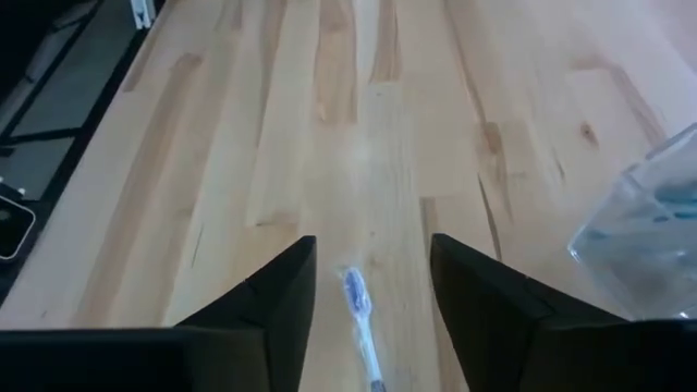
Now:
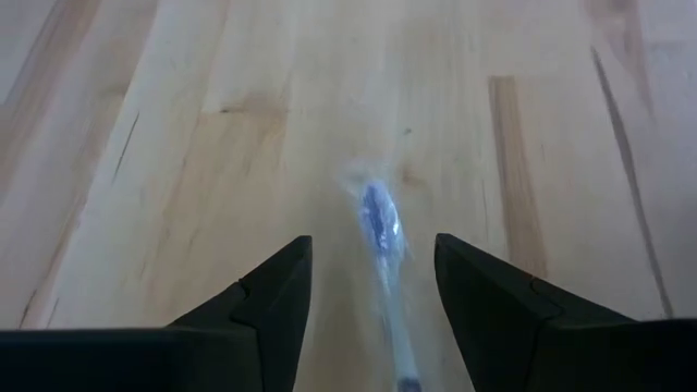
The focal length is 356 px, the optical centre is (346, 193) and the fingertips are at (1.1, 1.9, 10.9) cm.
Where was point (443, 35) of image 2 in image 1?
[393, 169]
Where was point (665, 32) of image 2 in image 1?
[518, 166]
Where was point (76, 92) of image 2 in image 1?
[158, 213]
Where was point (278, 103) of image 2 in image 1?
[293, 218]
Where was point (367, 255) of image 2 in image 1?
[349, 313]
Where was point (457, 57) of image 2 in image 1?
[401, 184]
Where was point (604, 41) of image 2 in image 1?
[485, 173]
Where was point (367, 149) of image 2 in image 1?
[348, 247]
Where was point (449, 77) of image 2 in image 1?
[396, 198]
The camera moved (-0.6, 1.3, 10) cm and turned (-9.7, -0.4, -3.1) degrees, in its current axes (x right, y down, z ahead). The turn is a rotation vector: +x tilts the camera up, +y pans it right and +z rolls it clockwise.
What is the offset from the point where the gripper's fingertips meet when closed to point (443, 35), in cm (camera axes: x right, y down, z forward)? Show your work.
Same point in image 1: (393, 169)
Lens distortion: small
With the camera's turn undone = (393, 169) rotated by (9.7, 0.4, 3.1) degrees = (400, 110)
Shift in y = 110 - 35 = 75 px
Pixels from centre = 110 - 193 = -83 px
Depth = (focal length * move down - pixels from centre * move ahead) / shift = (356 * 1.3 - (-83) * 10) / 75 = (462.8 - (-830)) / 75 = 1292.8 / 75 = 17.2 cm
Right of the camera = (x - centre x) * depth / focal length = (443 - 346) * 17.2 / 356 = 4.7 cm
Down from the camera = (y - centre y) * depth / focal length = (35 - 193) * 17.2 / 356 = -7.6 cm
Offset = (right, down, depth) - fingertips = (4.7, -7.6, 17.2) - (1.1, 1.9, 10.9) = (3.6, -9.5, 6.3) cm
Is that point where the fingertips would close? no
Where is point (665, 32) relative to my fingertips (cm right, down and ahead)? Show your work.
Same point in image 1: (518, 166)
Lens distortion: small
With the camera's turn undone = (518, 166) rotated by (9.7, 0.4, 3.1) degrees = (528, 114)
Shift in x = 528 - 665 = -137 px
Pixels from centre = 528 - 346 = 182 px
Depth = (focal length * move right - pixels from centre * move ahead) / shift = (356 * (-0.6) - 182 * 10) / (-137) = (-213.6 - 1820) / (-137) = -2033.6 / (-137) = 14.8 cm
Right of the camera ≈ 13.5 cm
Down from the camera ≈ -6.8 cm
Offset = (right, down, depth) - fingertips = (13.5, -6.8, 14.8) - (1.1, 1.9, 10.9) = (12.4, -8.7, 3.9) cm
Is that point where the fingertips would close? no
